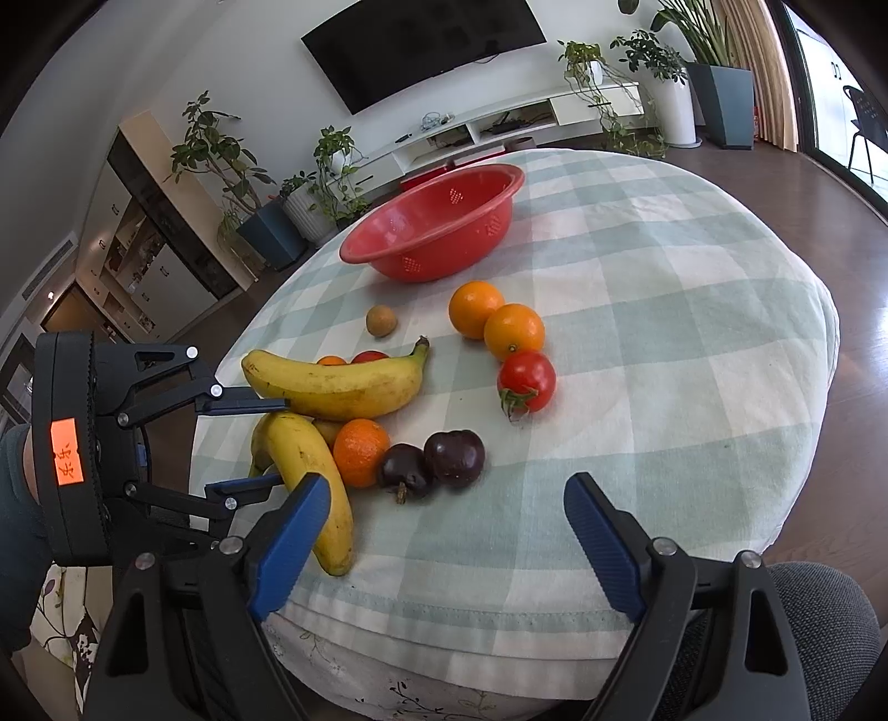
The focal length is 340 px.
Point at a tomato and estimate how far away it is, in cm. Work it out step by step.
Location: (525, 381)
Endpoints: (516, 352), (536, 411)
Size in pixels = sqrt((536 - 516)^2 + (411 - 352)^2) = 62 px
Real size ≈ 3.1 cm
Depth = focal length * real size / size in pixels = 340 * 3.1 / 62 = 17.0 cm
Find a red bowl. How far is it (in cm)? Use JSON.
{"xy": [467, 231], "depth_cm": 23.8}
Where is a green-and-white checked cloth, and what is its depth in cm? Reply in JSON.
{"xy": [692, 339], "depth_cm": 15.1}
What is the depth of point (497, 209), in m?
0.240
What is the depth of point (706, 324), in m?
0.151
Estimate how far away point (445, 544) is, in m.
0.147
